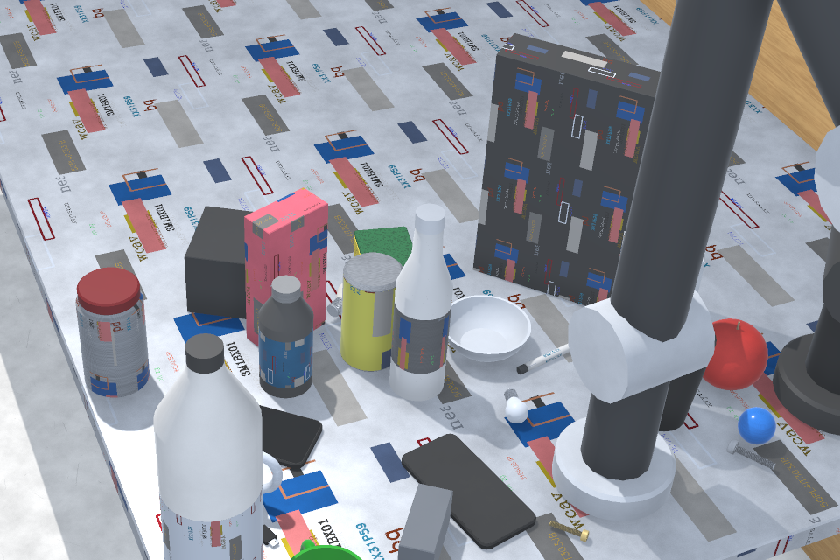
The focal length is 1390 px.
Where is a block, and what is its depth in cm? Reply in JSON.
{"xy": [426, 524], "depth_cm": 131.2}
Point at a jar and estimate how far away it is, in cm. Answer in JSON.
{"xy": [112, 332], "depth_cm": 141.9}
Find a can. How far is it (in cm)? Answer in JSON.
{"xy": [368, 311], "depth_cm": 148.0}
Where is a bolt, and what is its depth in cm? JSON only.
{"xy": [748, 454], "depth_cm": 146.3}
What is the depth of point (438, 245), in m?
1.40
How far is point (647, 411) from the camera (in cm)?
133.1
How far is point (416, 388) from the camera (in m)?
1.50
